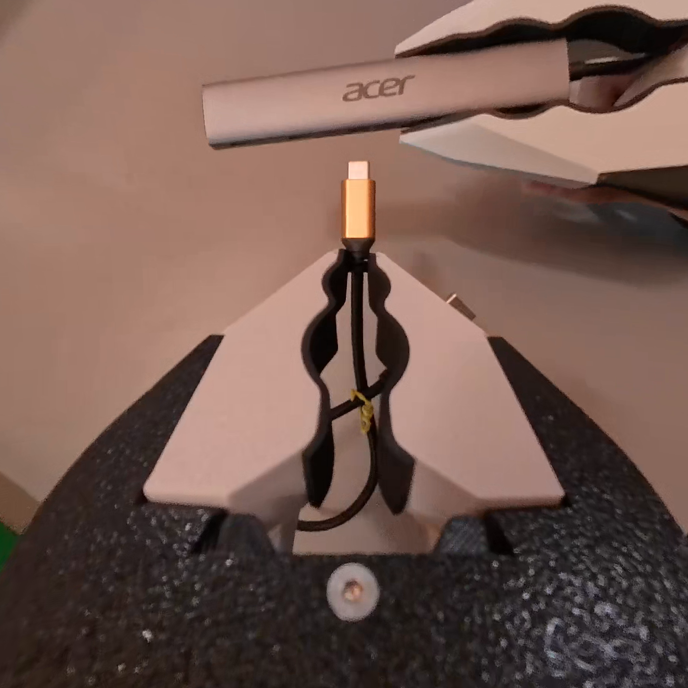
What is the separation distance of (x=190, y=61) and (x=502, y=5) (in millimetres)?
218

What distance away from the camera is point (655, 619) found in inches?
2.12

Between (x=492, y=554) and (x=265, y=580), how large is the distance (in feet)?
0.10

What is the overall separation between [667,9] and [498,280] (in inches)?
5.33

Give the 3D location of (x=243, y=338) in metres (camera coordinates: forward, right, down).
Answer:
(0.097, -0.022, -0.002)

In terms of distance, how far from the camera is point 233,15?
260 millimetres

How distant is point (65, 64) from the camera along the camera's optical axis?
265 mm

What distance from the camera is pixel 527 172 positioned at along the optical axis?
0.13 metres

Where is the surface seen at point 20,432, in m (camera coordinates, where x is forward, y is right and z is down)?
(0.247, -0.178, 0.046)

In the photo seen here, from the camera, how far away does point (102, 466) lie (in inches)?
2.83

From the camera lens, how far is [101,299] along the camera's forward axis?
251 mm

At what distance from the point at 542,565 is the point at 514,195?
22.5cm

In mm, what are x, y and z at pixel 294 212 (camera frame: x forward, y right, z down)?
(246, -29, -80)

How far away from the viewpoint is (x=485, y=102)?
12.9cm

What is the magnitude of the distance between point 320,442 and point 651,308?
0.23 meters

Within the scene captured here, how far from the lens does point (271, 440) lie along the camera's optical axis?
0.07 metres

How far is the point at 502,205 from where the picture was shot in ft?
0.78
